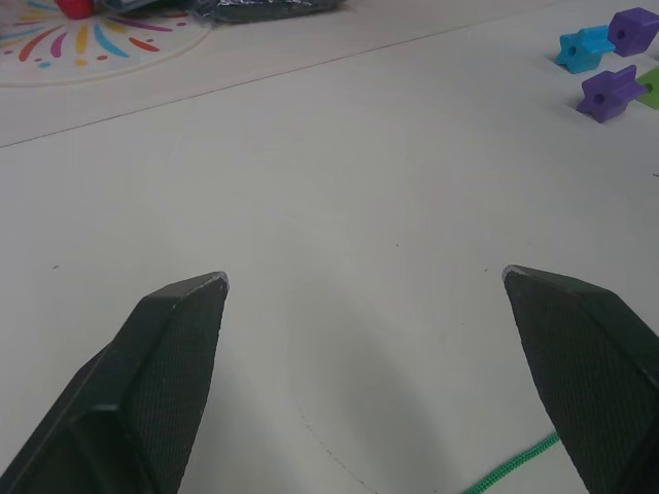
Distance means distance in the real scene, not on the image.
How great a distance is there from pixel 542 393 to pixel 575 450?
0.045 feet

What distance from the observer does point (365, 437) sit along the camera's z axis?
0.483ft

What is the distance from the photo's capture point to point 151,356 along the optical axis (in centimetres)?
6.2

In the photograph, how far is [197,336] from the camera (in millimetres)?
80

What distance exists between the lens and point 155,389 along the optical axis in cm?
6.3

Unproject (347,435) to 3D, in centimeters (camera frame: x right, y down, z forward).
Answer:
(0.7, 6.9, 14.8)

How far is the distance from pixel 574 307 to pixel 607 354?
1.0cm

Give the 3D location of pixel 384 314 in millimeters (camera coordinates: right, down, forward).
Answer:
(25, 31, 182)

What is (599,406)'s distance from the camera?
6.7 centimetres

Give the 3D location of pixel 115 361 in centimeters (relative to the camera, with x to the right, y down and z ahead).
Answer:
(-3.2, 1.7, 6.1)

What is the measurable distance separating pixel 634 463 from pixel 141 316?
0.266 feet

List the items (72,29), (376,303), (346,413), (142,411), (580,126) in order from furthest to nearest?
(72,29) → (580,126) → (376,303) → (346,413) → (142,411)

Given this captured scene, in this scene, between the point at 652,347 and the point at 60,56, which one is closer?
the point at 652,347

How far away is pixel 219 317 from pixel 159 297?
0.96 inches

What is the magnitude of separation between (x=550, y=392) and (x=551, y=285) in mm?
22

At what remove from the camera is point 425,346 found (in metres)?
0.17

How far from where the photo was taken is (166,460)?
0.213 ft

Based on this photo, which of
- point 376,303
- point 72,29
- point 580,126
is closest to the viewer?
point 376,303

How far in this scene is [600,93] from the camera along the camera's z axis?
0.31 m

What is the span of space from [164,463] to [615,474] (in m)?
0.07

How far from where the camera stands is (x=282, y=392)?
0.16 metres

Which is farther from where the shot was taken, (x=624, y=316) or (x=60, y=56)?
(x=60, y=56)

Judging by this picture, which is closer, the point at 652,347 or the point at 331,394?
the point at 652,347
